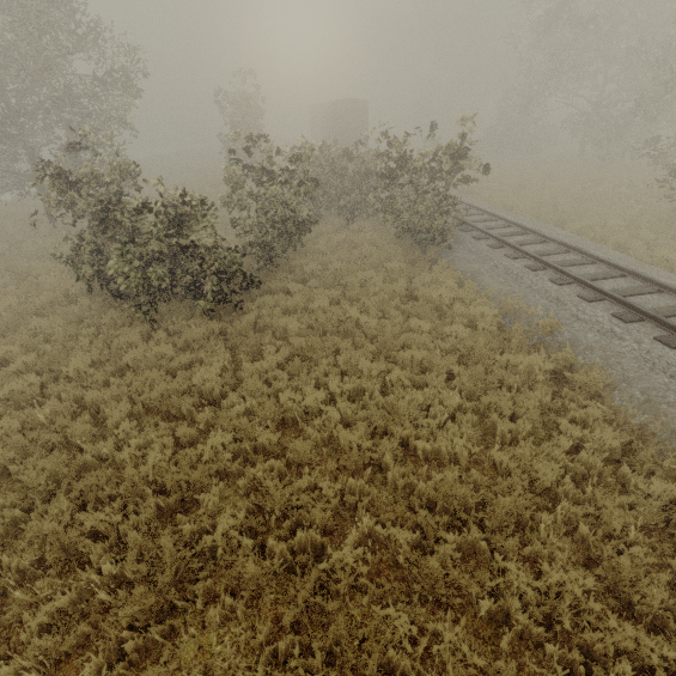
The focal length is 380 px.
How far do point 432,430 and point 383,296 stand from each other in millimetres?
4985

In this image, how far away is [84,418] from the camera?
6.99 metres

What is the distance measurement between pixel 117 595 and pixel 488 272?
1110cm

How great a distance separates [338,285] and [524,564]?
858 cm

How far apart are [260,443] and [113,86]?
20054mm

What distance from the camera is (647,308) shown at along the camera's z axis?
889 cm

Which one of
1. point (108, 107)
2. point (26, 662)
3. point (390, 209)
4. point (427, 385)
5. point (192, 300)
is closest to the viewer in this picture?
point (26, 662)

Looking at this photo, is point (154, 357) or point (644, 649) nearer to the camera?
point (644, 649)

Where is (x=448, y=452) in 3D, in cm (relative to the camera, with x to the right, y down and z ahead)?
(175, 182, 624)

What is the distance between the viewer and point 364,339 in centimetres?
923

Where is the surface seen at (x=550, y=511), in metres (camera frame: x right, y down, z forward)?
(2.95, 2.40, 5.50)

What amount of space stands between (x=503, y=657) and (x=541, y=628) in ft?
1.59

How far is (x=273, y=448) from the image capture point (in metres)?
6.46

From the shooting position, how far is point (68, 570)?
16.3 ft

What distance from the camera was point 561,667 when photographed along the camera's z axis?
3.68 meters

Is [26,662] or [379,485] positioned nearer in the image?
[26,662]

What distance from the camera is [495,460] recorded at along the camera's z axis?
19.3 ft

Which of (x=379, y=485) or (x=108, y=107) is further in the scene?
(x=108, y=107)

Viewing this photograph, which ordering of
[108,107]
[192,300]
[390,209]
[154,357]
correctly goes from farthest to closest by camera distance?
1. [108,107]
2. [390,209]
3. [192,300]
4. [154,357]

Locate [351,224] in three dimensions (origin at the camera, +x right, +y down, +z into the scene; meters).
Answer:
(0.57, -5.14, 17.06)
